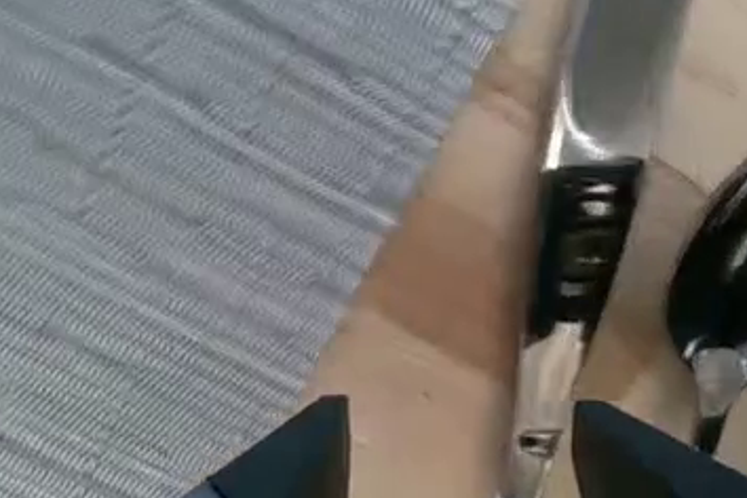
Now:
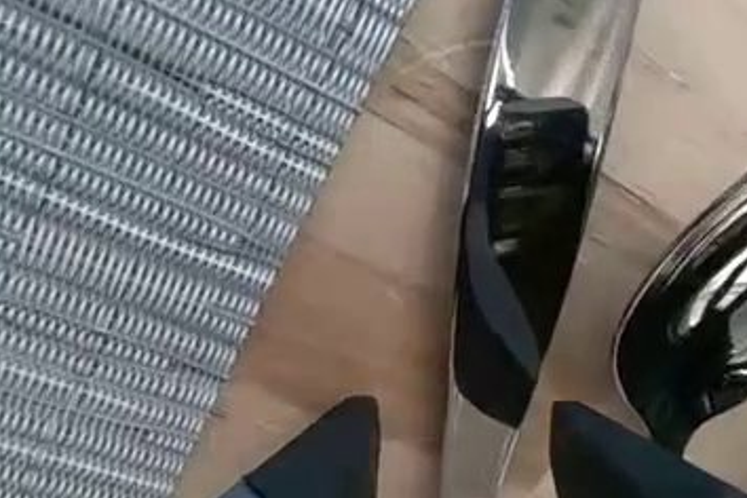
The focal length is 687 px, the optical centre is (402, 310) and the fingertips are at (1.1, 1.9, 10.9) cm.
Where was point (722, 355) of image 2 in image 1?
out of view
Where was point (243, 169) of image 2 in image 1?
[378, 133]
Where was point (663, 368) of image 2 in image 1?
[707, 318]
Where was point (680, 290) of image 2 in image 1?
[712, 247]
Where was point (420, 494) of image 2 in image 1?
[497, 418]
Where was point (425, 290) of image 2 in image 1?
[511, 243]
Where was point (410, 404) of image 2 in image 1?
[492, 339]
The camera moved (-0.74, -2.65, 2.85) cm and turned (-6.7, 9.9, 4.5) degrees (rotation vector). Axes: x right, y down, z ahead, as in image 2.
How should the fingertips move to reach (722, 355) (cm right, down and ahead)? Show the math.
Match in image 1: out of view, so can't triangulate
Depth ~ 10.6 cm
Right of the camera = (x - centre x) * depth / focal length = (722 - 402) * 10.6 / 687 = 4.9 cm
Down from the camera = (y - centre y) * depth / focal length = (355 - 310) * 10.6 / 687 = 0.7 cm
Offset = (right, down, depth) - fingertips = (4.9, 0.7, 10.6) - (1.1, 1.9, 10.9) = (3.8, -1.2, -0.3) cm
Would the fingertips close on that exact spot? maybe
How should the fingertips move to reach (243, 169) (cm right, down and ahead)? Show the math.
Match in image 1: (378, 133)
Lens distortion: small
Corrected for the turn = (378, 133) rotated by (6.7, -9.9, -4.5) degrees = (236, 46)
Parallax in y = 46 - 169 = -123 px
Pixels from centre = 46 - 310 = -264 px
Depth = (focal length * move down - pixels from centre * move ahead) / parallax = (687 * (-2.65) - (-264) * 2.85) / (-123) = (-1820.55 - (-752.4)) / (-123) = -1068.15 / (-123) = 8.7 cm
Right of the camera = (x - centre x) * depth / focal length = (243 - 402) * 8.7 / 687 = -2.0 cm
Down from the camera = (y - centre y) * depth / focal length = (169 - 310) * 8.7 / 687 = -1.8 cm
Offset = (right, down, depth) - fingertips = (-2.0, -1.8, 8.7) - (1.1, 1.9, 10.9) = (-3.1, -3.7, -2.2) cm
Would the fingertips close on that exact spot? no
